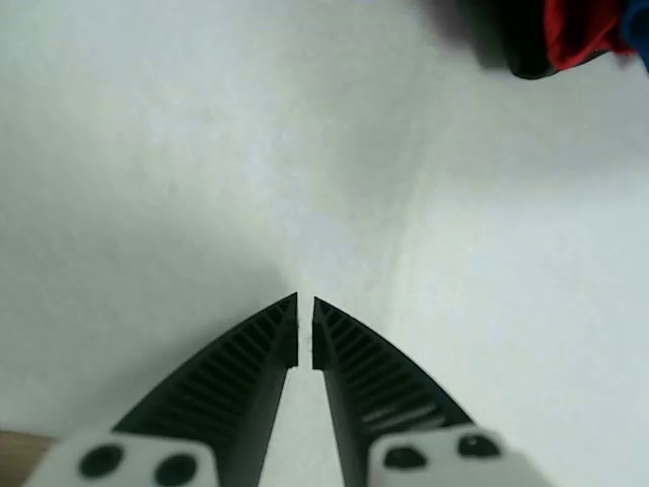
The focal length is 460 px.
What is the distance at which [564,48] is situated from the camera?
0.376 ft

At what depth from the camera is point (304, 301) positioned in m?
0.133

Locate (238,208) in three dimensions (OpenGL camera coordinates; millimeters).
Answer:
(-26, 10, -126)

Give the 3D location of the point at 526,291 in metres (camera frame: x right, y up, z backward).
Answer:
(0.064, -0.016, -0.152)

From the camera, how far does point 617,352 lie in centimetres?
16.6

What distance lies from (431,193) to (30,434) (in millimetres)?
126

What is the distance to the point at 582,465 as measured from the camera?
0.535 feet

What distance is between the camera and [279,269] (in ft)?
0.423

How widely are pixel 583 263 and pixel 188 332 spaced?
0.132 meters

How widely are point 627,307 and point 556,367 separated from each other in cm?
3.9

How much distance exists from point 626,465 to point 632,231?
8.7cm

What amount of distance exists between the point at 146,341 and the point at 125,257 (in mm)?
23

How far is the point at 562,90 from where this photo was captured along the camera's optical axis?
16.0cm

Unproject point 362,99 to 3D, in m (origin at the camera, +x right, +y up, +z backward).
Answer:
(0.008, 0.043, -0.136)

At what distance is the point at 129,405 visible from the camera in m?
0.119

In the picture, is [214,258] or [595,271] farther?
[595,271]

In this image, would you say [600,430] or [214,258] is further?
[600,430]

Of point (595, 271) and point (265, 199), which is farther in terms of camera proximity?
point (595, 271)

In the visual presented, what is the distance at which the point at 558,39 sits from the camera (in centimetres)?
11.4

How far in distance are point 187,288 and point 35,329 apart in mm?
36

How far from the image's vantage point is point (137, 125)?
0.390 feet
